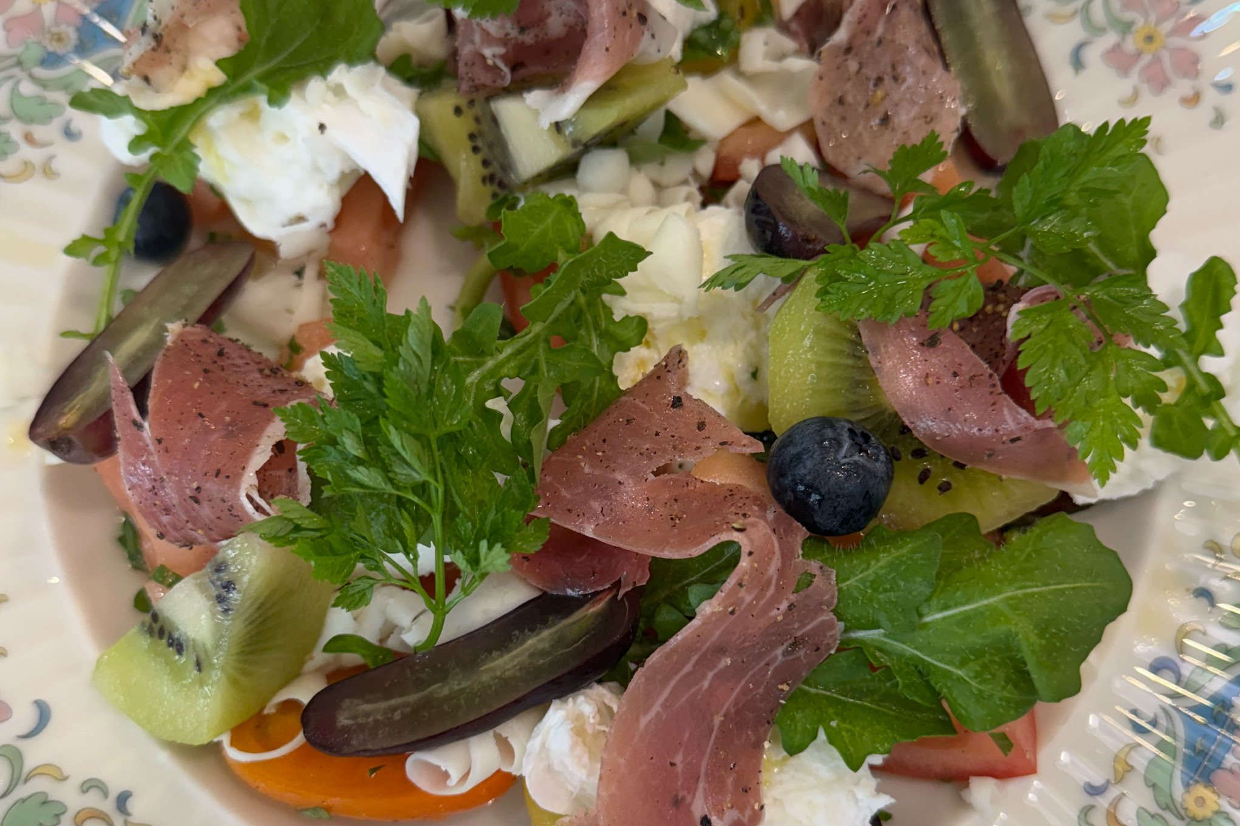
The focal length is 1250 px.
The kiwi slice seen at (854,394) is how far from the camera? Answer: 19.9 centimeters.
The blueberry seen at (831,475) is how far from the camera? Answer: 18.4 centimeters.
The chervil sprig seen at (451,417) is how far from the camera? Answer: 17.2 centimeters.
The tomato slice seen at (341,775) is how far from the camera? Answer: 19.5 centimeters.
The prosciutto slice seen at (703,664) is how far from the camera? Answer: 17.9 centimeters.
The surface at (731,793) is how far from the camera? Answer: 18.1 centimeters.
